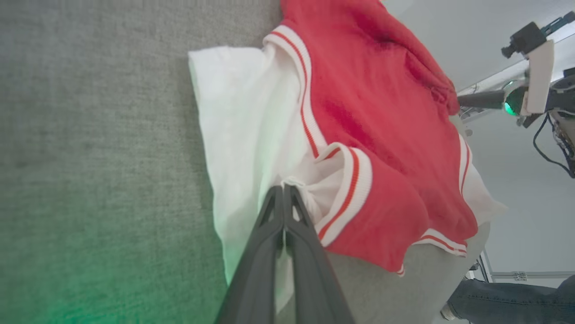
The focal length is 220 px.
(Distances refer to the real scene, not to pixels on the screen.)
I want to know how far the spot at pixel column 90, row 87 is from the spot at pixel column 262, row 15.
11.4 centimeters
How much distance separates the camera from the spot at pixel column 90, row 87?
8.4 centimeters
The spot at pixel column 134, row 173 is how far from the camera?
8.6 centimeters
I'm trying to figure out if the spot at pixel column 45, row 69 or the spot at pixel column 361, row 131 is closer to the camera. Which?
the spot at pixel column 45, row 69
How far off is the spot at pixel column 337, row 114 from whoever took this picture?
15.9 centimeters
